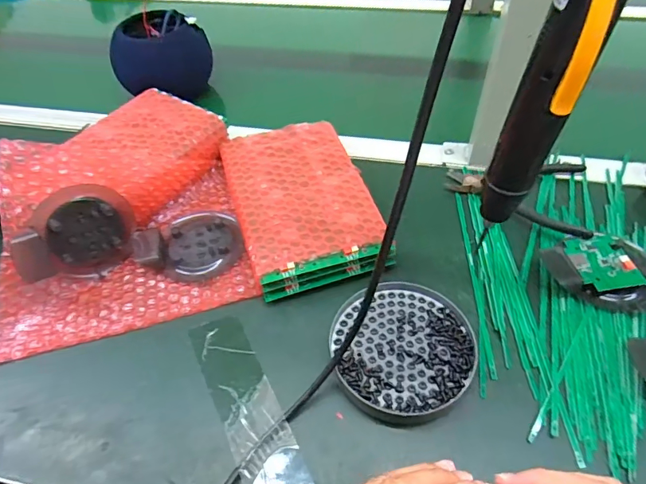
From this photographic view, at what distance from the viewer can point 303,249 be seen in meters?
0.40

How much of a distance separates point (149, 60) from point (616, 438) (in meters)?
0.66

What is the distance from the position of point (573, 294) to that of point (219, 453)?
12.82 inches

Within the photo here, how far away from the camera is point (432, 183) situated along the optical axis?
20.01 inches

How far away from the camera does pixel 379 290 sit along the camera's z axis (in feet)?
1.31

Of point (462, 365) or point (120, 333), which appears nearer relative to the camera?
point (462, 365)

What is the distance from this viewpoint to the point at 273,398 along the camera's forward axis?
34.5cm

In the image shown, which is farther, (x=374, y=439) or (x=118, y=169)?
(x=118, y=169)

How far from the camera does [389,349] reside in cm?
36.0

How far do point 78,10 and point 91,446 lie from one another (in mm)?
1183

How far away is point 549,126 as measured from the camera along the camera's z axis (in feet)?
0.87

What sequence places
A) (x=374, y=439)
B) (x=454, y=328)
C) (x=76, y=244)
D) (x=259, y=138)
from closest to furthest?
1. (x=374, y=439)
2. (x=454, y=328)
3. (x=76, y=244)
4. (x=259, y=138)

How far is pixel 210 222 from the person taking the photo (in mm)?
462

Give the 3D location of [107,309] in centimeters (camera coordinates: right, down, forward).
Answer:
(-19.7, 6.1, 40.5)

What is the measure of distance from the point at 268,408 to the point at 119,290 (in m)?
0.19

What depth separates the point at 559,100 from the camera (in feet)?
0.78

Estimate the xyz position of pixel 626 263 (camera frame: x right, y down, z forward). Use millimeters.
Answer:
(271, 19, 396)

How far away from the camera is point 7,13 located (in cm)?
110.0

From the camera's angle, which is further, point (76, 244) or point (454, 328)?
point (76, 244)

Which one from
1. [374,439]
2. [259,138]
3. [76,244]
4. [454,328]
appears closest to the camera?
[374,439]

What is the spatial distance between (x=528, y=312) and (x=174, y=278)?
1.069ft

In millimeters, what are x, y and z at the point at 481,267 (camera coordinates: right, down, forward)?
(151, 24, 423)

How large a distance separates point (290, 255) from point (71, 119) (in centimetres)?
50.3
